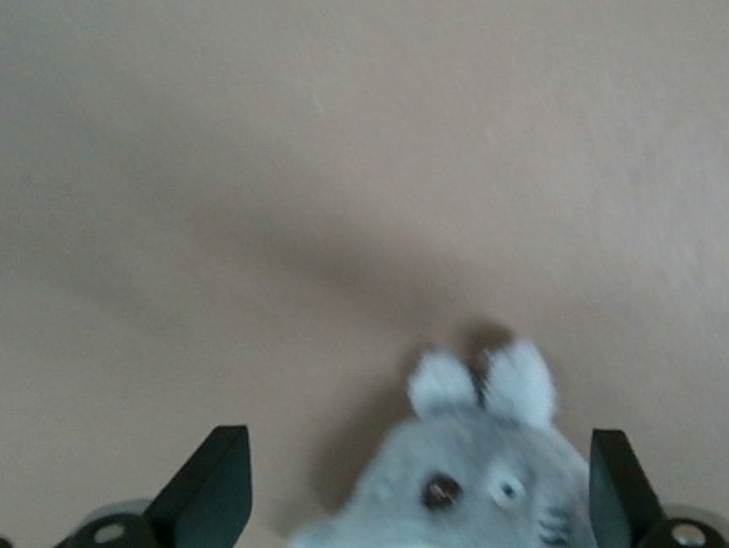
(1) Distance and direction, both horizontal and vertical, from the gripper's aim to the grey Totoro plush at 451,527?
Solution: 0.8 centimeters to the right, 1.8 centimeters down
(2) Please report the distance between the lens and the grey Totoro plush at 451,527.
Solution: 17.5 centimeters
